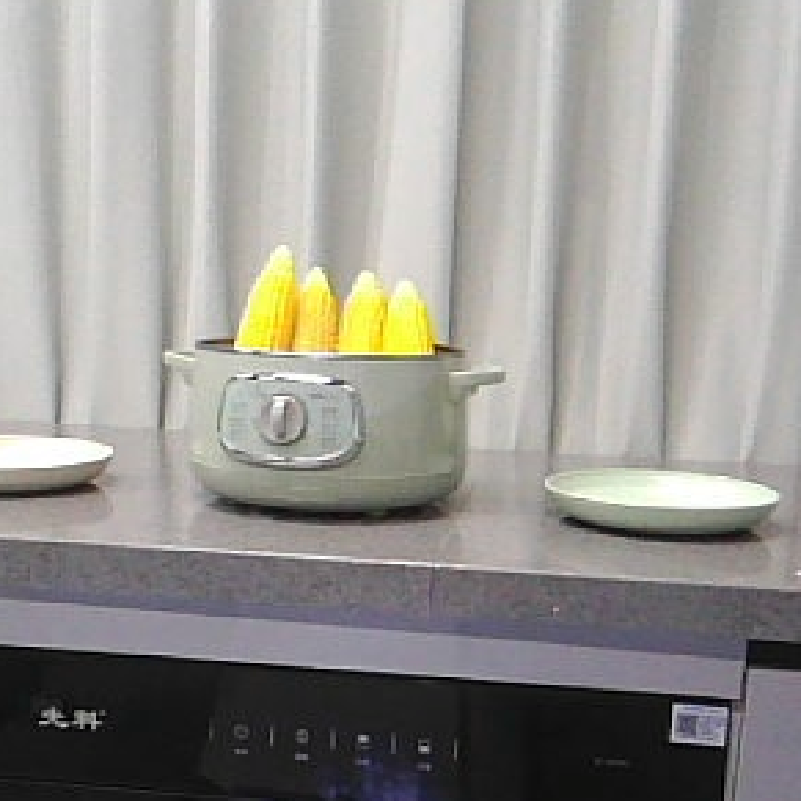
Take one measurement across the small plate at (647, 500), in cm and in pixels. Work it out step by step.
Physical span ≈ 18.2 cm
Opposite edges: (554, 500), (777, 500)
Span in the image = 777 − 554 = 223 px
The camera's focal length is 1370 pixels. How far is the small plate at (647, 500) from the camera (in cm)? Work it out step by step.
Distance from the camera = focal length × physical span ÷ span in the image = 1370 × 18.2 ÷ 223 = 111.8 cm
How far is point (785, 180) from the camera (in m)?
1.47
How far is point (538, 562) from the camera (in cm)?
100.0
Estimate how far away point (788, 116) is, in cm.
145.7
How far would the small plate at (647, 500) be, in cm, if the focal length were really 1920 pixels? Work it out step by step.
Distance from the camera = focal length × physical span ÷ span in the image = 1920 × 18.2 ÷ 223 = 156.7 cm
